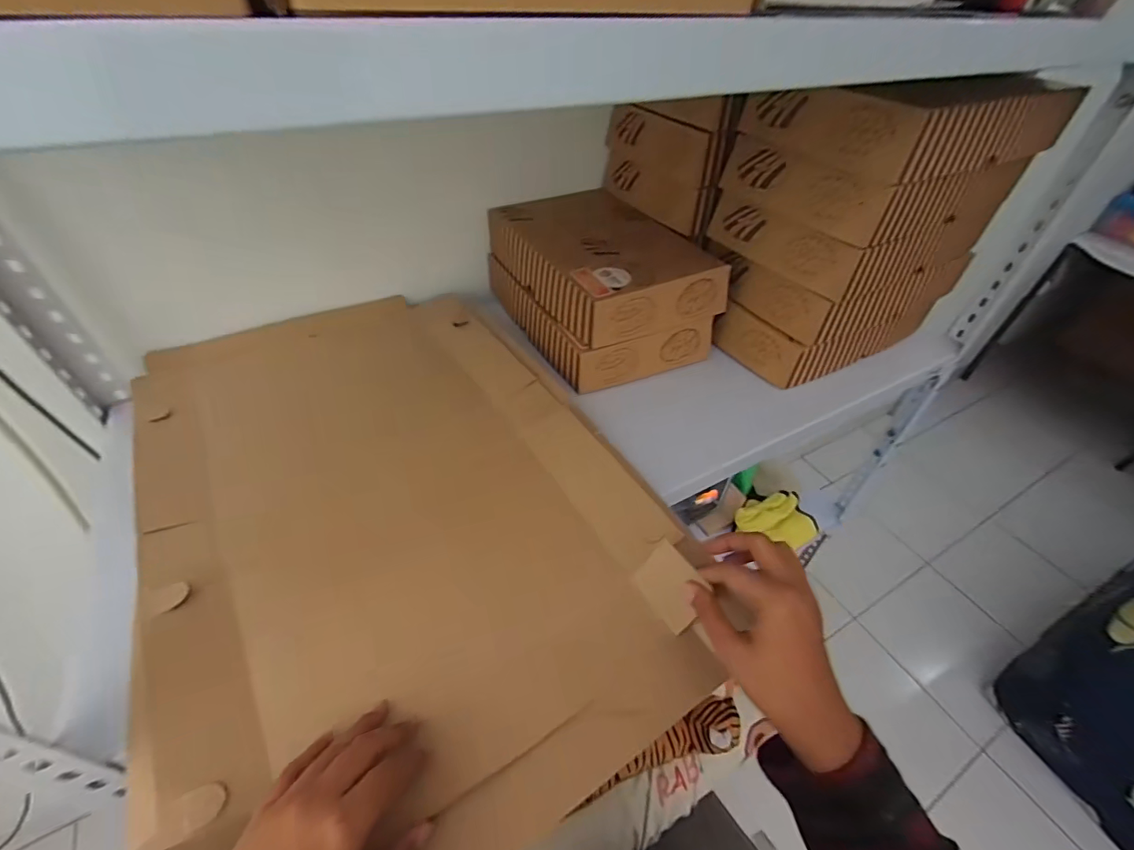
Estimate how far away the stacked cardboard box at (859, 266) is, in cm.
58.6
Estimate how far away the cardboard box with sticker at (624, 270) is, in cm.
60.8
